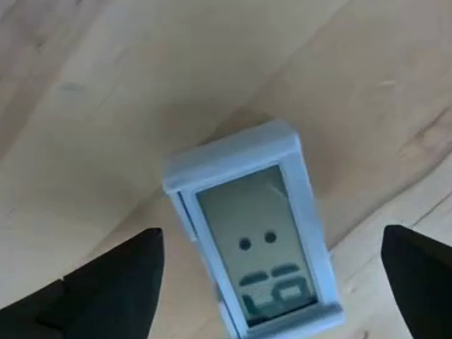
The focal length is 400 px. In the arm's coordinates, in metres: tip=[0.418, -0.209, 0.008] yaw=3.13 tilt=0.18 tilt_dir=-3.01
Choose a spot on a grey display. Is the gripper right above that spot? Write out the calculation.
Grey display: at (255, 239)
Going straight down, the gripper lands at: (284, 248)
Gap right in the image ~ -0.009 m
Gap up in the image ~ 0.005 m
Image right, in the arm's axes = (cos(yaw), sin(yaw)) = (cos(3.13), sin(3.13)) = (-1.000, 0.012)
Image up, in the arm's axes = (-sin(yaw), cos(yaw)) = (-0.012, -1.000)
Move = gap right * image right + gap up * image up = -0.009 * (-1.000, 0.012) + 0.005 * (-0.012, -1.000) = (0.009, -0.005) m
Target = tip + move = (0.418, -0.209) + (0.009, -0.005) = (0.427, -0.214) m
Length of the move = sqrt(0.009**2 + (-0.005)**2) = 0.010 m
Lined up (within 0.02 m)? 0.010 < 0.02, so yes
